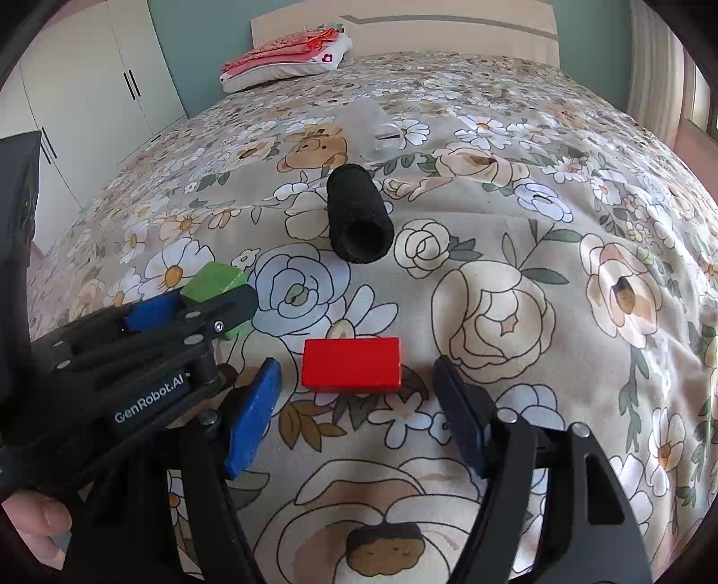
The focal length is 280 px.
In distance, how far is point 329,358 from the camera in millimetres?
106

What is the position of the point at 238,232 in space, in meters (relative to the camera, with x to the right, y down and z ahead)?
(-0.087, -0.046, 0.188)

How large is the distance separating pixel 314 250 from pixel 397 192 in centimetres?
7.7

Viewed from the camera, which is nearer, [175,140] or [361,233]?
[361,233]

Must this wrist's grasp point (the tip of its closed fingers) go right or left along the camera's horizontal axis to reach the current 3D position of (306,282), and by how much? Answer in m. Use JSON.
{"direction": "left", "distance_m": 0.028}

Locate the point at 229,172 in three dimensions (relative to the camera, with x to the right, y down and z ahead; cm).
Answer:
(-15.2, -14.6, 28.3)

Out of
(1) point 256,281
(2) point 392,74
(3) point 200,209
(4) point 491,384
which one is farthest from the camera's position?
(2) point 392,74

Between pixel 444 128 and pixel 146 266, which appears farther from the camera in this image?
pixel 444 128

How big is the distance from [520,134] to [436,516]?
0.38 metres

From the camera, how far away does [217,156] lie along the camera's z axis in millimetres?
355

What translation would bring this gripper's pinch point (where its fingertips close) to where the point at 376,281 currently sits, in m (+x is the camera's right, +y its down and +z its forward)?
(0.010, -0.043, 0.014)

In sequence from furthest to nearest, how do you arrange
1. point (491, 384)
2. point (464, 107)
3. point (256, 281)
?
1. point (464, 107)
2. point (256, 281)
3. point (491, 384)

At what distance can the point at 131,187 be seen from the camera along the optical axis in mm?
456

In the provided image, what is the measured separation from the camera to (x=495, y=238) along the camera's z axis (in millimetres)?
144

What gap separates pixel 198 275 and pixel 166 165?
0.55m

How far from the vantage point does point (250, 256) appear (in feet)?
0.56

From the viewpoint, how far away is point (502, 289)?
0.407ft

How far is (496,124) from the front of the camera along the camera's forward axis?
0.28m

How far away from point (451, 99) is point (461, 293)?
17.44 inches

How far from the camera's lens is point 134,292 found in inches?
6.75

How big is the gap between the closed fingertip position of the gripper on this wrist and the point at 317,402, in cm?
2.7

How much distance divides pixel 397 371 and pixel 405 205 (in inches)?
4.74

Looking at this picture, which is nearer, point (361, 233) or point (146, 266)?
point (361, 233)

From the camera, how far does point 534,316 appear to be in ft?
0.37

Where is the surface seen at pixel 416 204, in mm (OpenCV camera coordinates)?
(41, -61, 176)

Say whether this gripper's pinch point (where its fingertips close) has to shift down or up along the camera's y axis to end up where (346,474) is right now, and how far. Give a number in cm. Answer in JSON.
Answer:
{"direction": "down", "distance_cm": 3.3}

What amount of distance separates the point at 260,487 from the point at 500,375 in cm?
11.0
